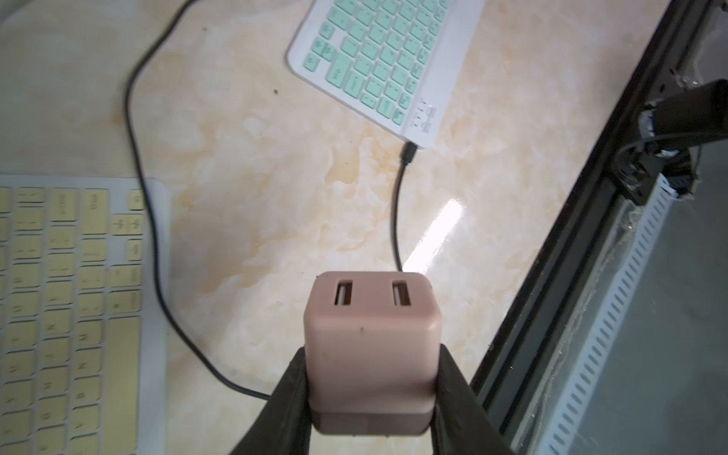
Input: The spot at pixel column 543, row 139 is how far from the camera? I need it in cm.
Output: 29.0
Input: Guess how far the spot at pixel column 241, row 348 is from the lens. I need it in cm.
Output: 19.2
Input: In the actual world, the spot at pixel column 241, row 348 is how far from the spot at pixel column 298, row 135? I need it in cm.
Output: 16.5
Input: between the spot at pixel column 298, row 135 and the spot at pixel column 457, row 373 which is further from camera
Output: spot at pixel column 298, row 135
Input: How far away from the viewer does the spot at pixel column 335, row 264 sit? I need it in cm.
Output: 21.7
Input: How far from the camera would you say the spot at pixel column 282, row 331 is? I need it in cm.
Output: 20.1
Input: How far back from the lens is the spot at pixel column 289, row 90? I need it in cm.
Output: 21.8
